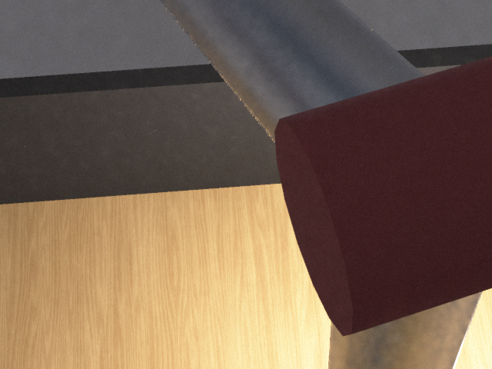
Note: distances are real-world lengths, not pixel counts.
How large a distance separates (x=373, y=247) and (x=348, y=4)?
202.1 cm

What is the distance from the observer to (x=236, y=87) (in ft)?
1.32

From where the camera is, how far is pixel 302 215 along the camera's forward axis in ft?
1.12

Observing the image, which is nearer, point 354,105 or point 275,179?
point 354,105

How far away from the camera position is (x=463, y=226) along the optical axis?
298 mm

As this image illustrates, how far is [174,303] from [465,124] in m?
0.76

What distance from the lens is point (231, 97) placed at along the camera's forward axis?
2.951 feet

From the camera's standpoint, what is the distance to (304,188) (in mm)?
323

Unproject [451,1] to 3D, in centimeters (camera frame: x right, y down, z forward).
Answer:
(48.6, -43.3, 225.8)

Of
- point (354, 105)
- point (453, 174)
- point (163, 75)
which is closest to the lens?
point (453, 174)

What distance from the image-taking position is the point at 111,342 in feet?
3.33

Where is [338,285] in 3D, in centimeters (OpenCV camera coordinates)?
(3.0, 3.3, 31.3)

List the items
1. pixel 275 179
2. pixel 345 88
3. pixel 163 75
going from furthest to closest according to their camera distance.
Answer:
1. pixel 275 179
2. pixel 163 75
3. pixel 345 88

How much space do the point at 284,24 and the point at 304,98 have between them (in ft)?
0.14

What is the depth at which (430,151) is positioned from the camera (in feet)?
0.98

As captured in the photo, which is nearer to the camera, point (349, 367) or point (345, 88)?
point (345, 88)

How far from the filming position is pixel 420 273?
0.30 meters

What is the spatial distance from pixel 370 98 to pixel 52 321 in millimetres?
766

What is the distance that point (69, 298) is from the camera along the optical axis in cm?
103.6

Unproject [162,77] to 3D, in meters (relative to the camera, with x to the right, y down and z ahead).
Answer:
(-0.076, -0.098, 0.874)

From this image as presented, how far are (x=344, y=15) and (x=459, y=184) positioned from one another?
0.11 metres

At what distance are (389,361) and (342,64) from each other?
12.7 cm

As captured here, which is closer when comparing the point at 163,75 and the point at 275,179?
the point at 163,75
